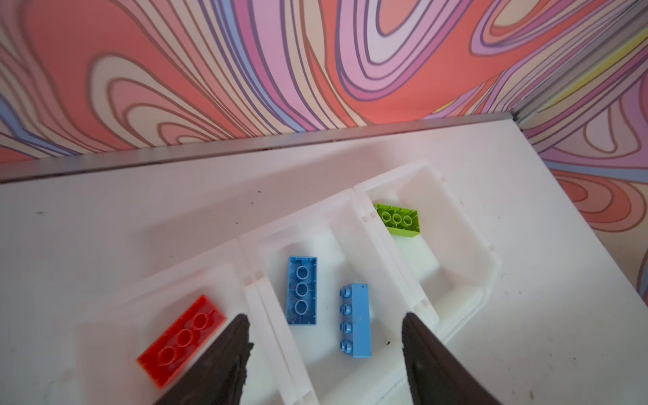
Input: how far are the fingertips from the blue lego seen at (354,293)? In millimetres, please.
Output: ~157 millimetres
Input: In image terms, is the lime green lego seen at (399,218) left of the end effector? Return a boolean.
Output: false
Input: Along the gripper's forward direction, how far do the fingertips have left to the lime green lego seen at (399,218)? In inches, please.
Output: ~7.9 inches
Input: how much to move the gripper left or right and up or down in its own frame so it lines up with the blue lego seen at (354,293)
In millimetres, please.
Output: 33 millimetres to the right; 105 millimetres down
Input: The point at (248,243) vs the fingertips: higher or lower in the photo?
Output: higher
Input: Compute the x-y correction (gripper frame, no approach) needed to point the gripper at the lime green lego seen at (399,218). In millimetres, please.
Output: 102 millimetres to the right; 72 millimetres down
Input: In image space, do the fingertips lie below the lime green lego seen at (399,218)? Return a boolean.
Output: true
